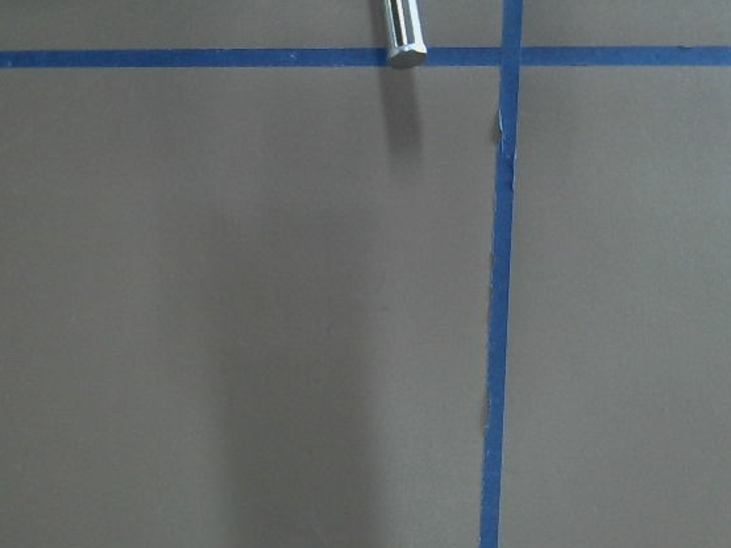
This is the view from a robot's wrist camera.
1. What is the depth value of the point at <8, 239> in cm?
~35.6 cm
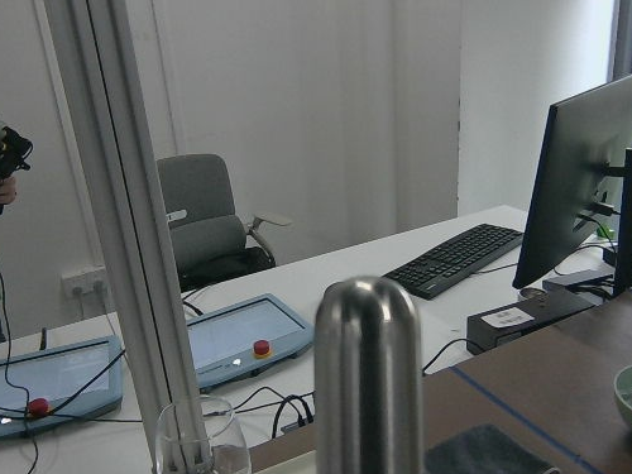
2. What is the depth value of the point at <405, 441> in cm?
~9.8 cm
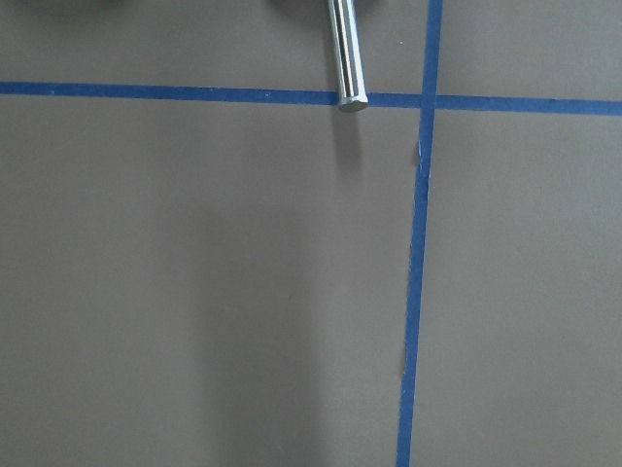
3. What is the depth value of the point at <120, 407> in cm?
~35.8 cm
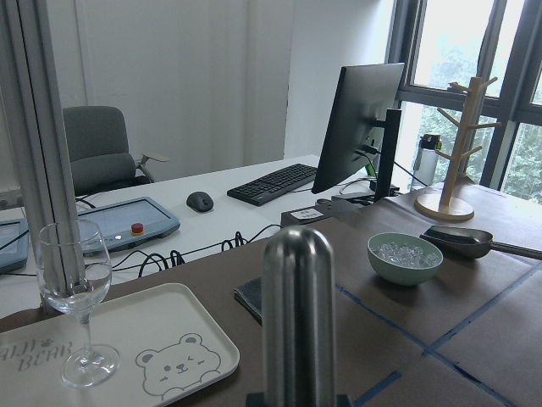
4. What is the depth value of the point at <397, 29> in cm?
~277.2 cm
